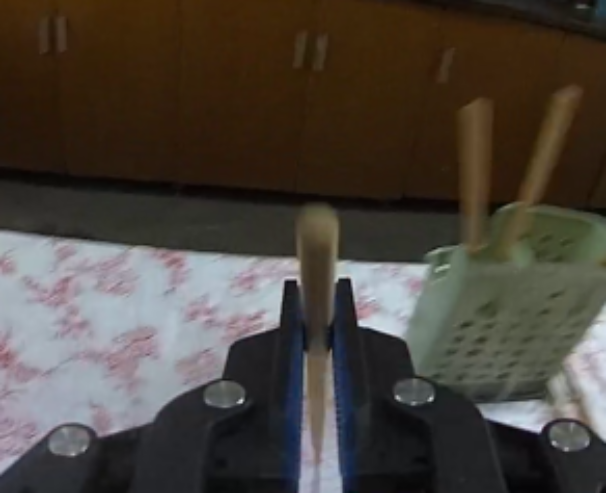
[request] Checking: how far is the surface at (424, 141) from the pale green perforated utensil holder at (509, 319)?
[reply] About 1.33 meters
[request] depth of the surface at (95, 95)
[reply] About 1.37 meters
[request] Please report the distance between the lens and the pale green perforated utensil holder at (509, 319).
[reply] About 0.30 meters
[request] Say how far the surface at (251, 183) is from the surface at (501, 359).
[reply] About 1.33 meters
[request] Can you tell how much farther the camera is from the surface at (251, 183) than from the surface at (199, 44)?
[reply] About 0.29 meters
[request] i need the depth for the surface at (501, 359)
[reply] About 0.33 meters
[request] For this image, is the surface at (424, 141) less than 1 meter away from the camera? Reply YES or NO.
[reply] NO
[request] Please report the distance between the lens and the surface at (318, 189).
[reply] About 1.63 meters
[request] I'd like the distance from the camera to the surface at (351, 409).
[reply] About 0.08 meters
